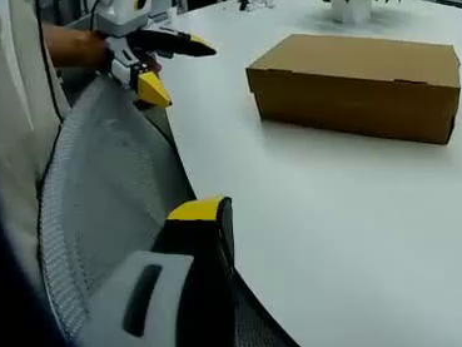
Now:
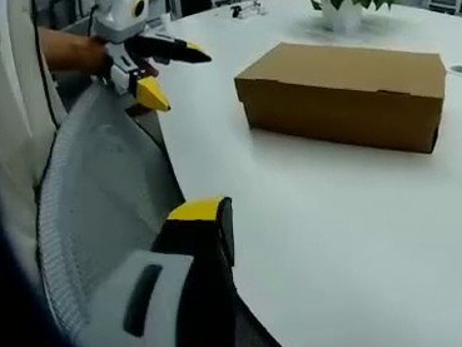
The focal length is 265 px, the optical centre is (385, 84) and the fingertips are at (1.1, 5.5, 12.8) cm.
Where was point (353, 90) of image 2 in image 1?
[368, 80]
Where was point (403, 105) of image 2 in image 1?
[419, 95]
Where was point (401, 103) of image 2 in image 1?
[417, 93]
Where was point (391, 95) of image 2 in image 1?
[407, 85]
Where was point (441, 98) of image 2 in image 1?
[458, 88]
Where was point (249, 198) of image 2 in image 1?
[260, 191]
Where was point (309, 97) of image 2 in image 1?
[323, 87]
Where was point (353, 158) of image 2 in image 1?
[367, 149]
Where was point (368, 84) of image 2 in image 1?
[383, 74]
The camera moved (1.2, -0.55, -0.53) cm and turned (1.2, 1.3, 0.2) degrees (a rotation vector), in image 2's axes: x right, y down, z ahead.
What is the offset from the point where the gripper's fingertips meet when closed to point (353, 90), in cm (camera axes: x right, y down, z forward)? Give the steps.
Match in image 1: (368, 80)
Lens distortion: small
Corrected for the turn = (368, 80) rotated by (-1.2, -1.3, -0.2) degrees = (362, 86)
Parallax in x = 362 - 353 = 9 px, too small to triangulate
Depth ~ 32.6 cm
Right of the camera = (x - centre x) * depth / focal length = (353 - 385) * 32.6 / 265 = -3.9 cm
Down from the camera = (y - centre y) * depth / focal length = (90 - 84) * 32.6 / 265 = 0.7 cm
Offset = (right, down, depth) - fingertips = (-3.9, 0.7, 32.6) - (1.1, 5.5, 12.8) = (-5.0, -4.8, 19.8) cm
If I closed now, would that point be between the fingertips? no
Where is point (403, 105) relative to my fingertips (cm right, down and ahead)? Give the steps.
Match in image 1: (419, 95)
Lens distortion: small
Corrected for the turn = (419, 95) rotated by (-1.2, -1.3, -0.2) degrees = (413, 100)
Parallax in x = 413 - 403 = 10 px
Pixels from centre = 413 - 385 = 28 px
Depth = (focal length * move right - pixels from centre * move ahead) / parallax = (265 * 1.2 - 28 * (-0.53)) / 10 = (318 - (-14.84)) / 10 = 332.84 / 10 = 33.3 cm
Right of the camera = (x - centre x) * depth / focal length = (403 - 385) * 33.3 / 265 = 2.3 cm
Down from the camera = (y - centre y) * depth / focal length = (105 - 84) * 33.3 / 265 = 2.6 cm
Offset = (right, down, depth) - fingertips = (2.3, 2.6, 33.3) - (1.1, 5.5, 12.8) = (1.2, -2.9, 20.5) cm
If I closed now, would that point be between the fingertips? no
